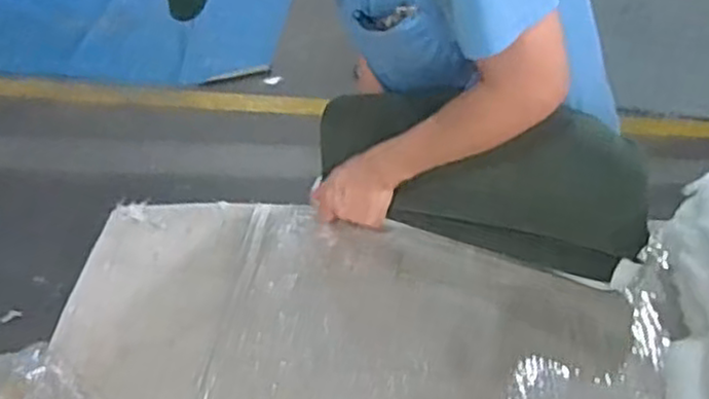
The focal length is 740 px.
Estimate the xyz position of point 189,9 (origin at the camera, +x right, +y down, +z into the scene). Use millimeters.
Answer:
(-187, -214, 833)

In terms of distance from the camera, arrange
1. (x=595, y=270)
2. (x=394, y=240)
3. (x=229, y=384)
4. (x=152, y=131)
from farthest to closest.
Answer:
1. (x=152, y=131)
2. (x=394, y=240)
3. (x=595, y=270)
4. (x=229, y=384)

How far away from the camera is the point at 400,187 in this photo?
1.02m

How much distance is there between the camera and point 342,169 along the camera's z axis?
1.02m

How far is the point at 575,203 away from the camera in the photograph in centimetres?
94.6

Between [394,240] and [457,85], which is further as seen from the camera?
[394,240]

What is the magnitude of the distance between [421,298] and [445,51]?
33.5 cm

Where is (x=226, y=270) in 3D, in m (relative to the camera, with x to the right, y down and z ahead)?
(-0.177, 0.099, 1.018)

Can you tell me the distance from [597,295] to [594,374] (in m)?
0.14

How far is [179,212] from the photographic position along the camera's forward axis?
111.7 centimetres

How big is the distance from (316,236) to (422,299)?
0.18 metres

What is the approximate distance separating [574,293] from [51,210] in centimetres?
172.1

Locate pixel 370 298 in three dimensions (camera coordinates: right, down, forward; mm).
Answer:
(22, 135, 1005)

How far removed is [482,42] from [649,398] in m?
0.48

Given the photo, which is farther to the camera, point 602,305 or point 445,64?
point 602,305

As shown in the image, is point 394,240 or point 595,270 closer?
point 595,270

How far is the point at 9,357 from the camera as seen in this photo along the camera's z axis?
0.91 metres

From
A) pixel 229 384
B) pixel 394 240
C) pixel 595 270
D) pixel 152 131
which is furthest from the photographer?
pixel 152 131

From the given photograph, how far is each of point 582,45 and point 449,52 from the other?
17.1 centimetres

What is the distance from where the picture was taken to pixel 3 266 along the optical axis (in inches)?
82.47

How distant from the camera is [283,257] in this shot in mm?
1043

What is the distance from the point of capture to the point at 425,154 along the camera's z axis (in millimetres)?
953

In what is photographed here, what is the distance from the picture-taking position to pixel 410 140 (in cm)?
95.6
